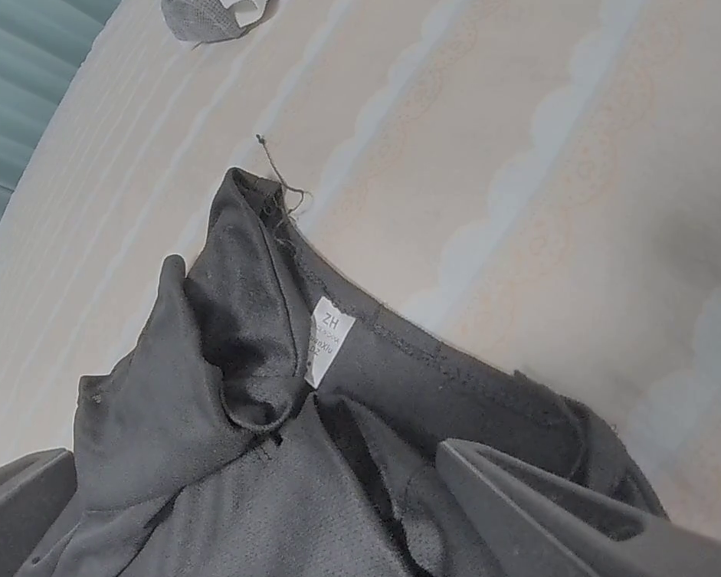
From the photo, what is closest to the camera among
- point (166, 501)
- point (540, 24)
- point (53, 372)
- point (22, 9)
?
point (540, 24)

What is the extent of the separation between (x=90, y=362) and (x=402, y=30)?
314 millimetres

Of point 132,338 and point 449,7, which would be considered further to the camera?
point 132,338

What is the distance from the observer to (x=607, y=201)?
0.378 feet

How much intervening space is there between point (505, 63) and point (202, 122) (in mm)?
214

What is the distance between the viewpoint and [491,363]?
0.123 metres

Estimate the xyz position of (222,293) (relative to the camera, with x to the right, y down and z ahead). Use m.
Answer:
(-0.062, 0.003, 0.172)

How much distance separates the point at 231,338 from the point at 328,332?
4.2 cm

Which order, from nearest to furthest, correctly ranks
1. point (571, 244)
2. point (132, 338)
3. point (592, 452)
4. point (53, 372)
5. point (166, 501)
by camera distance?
point (592, 452)
point (571, 244)
point (166, 501)
point (132, 338)
point (53, 372)

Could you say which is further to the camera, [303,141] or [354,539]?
[303,141]

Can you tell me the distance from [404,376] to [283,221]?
0.306 feet

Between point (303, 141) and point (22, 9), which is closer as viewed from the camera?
point (303, 141)

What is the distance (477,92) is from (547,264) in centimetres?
7.4

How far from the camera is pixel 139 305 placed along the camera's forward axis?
0.798 ft

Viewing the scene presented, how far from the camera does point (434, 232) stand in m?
0.146

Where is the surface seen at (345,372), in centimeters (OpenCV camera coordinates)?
(-0.5, 3.1, 14.8)

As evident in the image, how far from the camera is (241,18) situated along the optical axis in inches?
10.13

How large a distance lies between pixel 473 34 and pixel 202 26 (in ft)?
0.780

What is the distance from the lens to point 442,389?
0.416 feet

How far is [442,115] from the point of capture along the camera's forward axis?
0.155 m

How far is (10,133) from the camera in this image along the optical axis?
3.468 feet

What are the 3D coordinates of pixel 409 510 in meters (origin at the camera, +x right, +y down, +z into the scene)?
(0.017, 0.065, 0.113)

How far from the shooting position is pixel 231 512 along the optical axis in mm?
144
